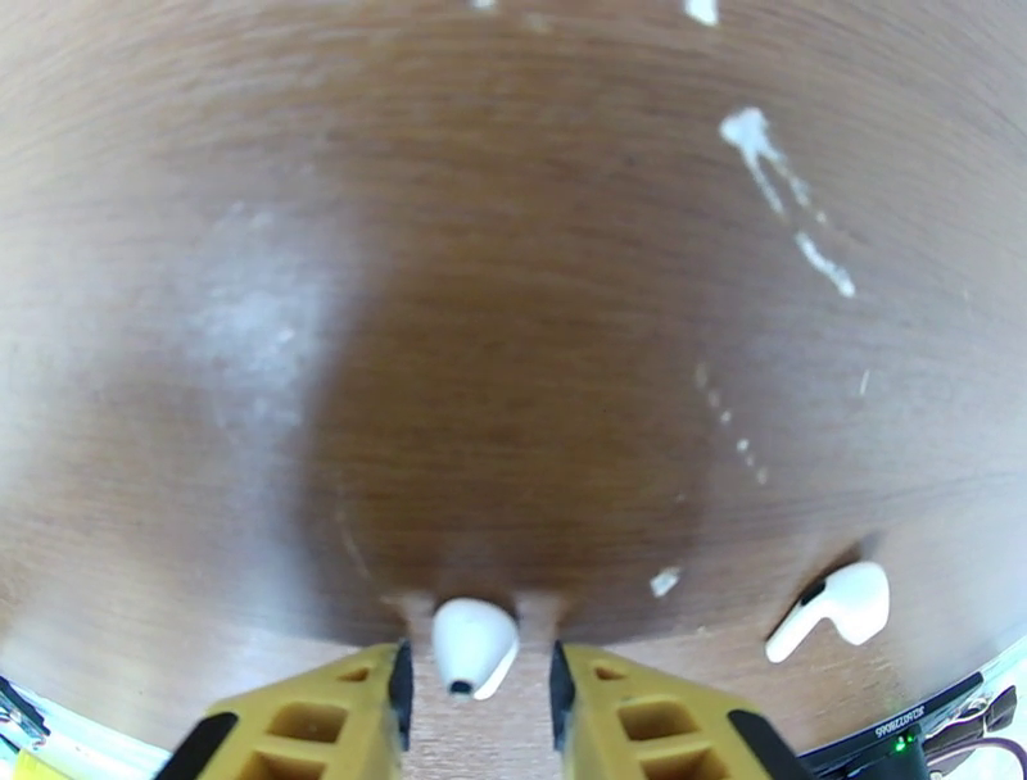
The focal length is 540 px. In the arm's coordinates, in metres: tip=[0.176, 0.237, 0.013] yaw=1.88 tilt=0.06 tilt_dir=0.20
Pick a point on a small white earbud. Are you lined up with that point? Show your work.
Small white earbud: at (473, 647)
Where the gripper would land: (504, 662)
Gap right in the picture ~ -0.006 m
Gap up in the picture ~ 0.012 m
Picture right, in the arm's axes = (cos(yaw), sin(yaw)) = (cos(1.88), sin(1.88)) = (-0.304, 0.953)
Picture up, in the arm's axes = (-sin(yaw), cos(yaw)) = (-0.953, -0.304)
Move = gap right * picture right + gap up * picture up = -0.006 * (-0.304, 0.953) + 0.012 * (-0.953, -0.304) = (-0.010, -0.009) m
Goal = tip + move = (0.176, 0.237) + (-0.010, -0.009) = (0.166, 0.228) m
Length of the move = sqrt((-0.010)**2 + (-0.009)**2) = 0.013 m
Lined up (within 0.02 m)? 0.013 < 0.02, so yes
